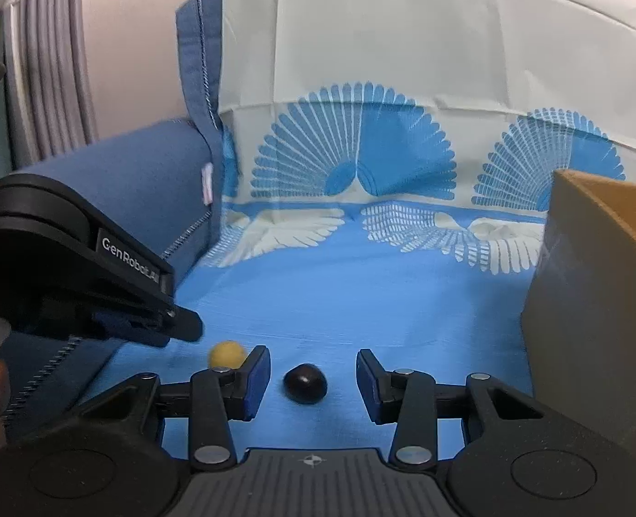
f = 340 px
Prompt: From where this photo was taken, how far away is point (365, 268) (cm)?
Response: 34 cm

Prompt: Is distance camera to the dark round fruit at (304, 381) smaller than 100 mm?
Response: no

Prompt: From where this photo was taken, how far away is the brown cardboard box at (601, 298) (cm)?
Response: 13 cm

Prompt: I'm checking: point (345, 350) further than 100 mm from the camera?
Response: yes

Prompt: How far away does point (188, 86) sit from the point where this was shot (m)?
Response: 0.44 m

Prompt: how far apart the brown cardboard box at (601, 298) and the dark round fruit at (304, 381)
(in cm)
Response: 18 cm

